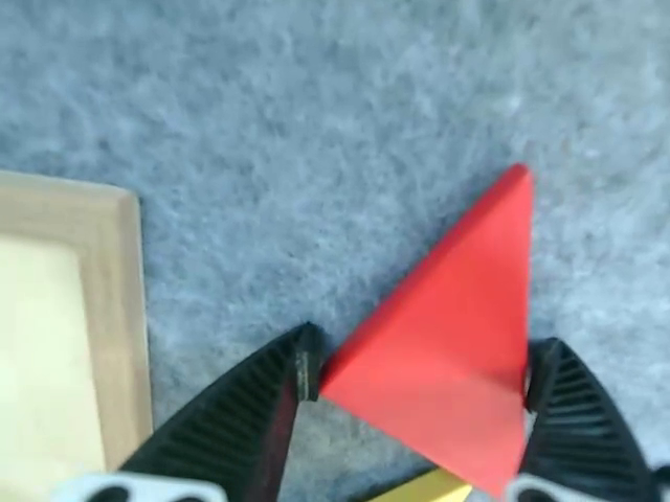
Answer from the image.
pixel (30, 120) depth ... 9 centimeters
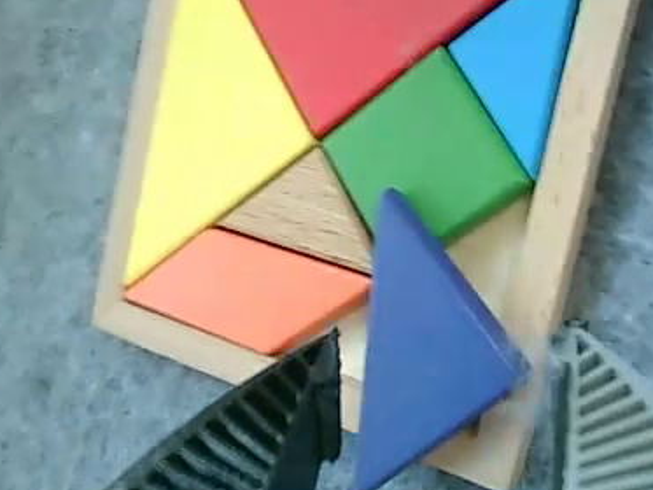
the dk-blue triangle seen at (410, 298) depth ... 16 centimeters
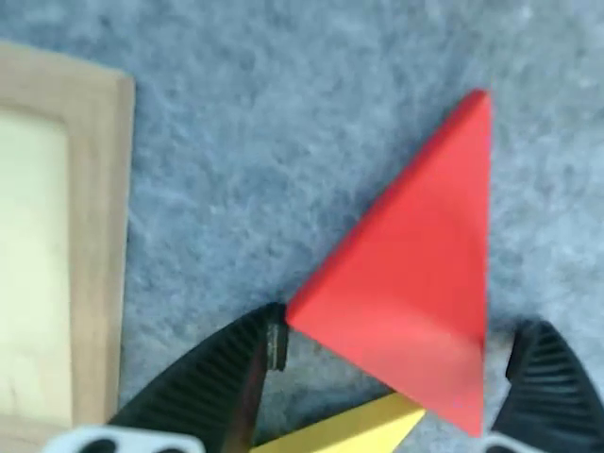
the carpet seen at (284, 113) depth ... 9 centimeters
